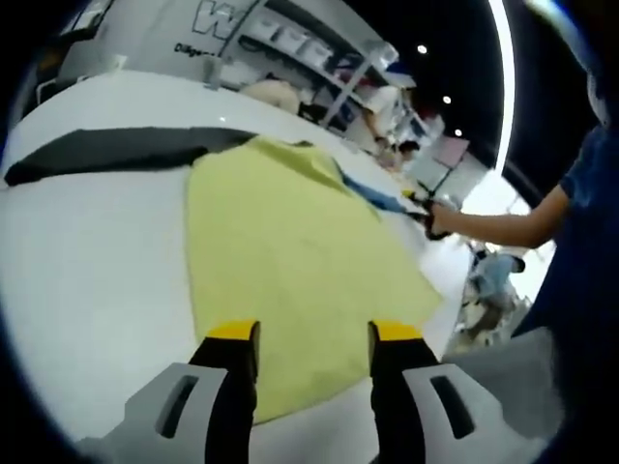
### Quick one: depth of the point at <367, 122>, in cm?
That's 149.2 cm.

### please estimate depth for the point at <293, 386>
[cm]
10.3 cm.

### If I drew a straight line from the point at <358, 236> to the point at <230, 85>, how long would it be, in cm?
206.4 cm or so.

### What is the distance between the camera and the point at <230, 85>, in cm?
It's about 149.5 cm away.

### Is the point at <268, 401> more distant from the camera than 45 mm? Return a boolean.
true

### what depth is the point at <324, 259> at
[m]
It's 0.221 m away.

